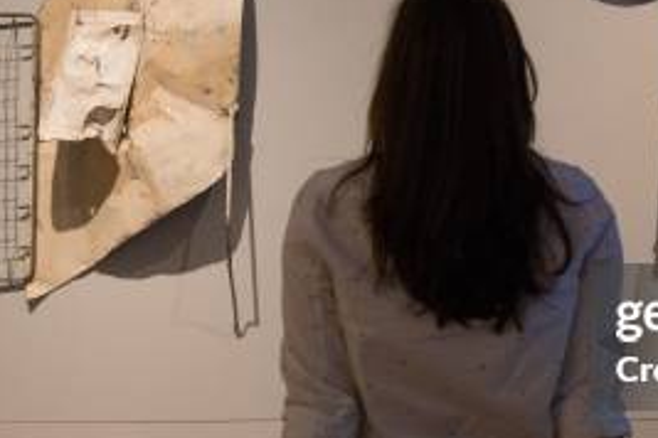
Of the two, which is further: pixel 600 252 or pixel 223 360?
pixel 223 360

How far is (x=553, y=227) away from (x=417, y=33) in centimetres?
26

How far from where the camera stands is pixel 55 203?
3.62 meters

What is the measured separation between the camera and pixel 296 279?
4.55 feet

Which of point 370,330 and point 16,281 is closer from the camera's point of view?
point 370,330

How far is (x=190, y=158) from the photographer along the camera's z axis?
11.5ft

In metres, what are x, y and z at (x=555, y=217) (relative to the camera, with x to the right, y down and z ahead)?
(0.25, 0.00, 1.34)

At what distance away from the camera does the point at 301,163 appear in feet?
11.8

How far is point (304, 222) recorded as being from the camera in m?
1.38

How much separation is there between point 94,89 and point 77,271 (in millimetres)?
520

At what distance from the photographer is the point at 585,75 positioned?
11.6ft

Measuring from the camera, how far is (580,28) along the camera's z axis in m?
3.54

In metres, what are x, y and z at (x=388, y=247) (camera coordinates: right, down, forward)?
(0.06, 0.03, 1.32)

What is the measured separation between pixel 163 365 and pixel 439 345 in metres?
2.37

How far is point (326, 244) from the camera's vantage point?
4.49 ft

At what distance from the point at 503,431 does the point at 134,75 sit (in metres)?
2.36

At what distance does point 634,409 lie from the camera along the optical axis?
351 cm

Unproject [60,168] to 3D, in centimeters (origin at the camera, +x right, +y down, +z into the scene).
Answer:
(-75, -14, 362)

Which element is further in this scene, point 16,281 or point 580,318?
point 16,281

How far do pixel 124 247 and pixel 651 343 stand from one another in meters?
1.53

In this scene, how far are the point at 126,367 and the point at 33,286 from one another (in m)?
0.35
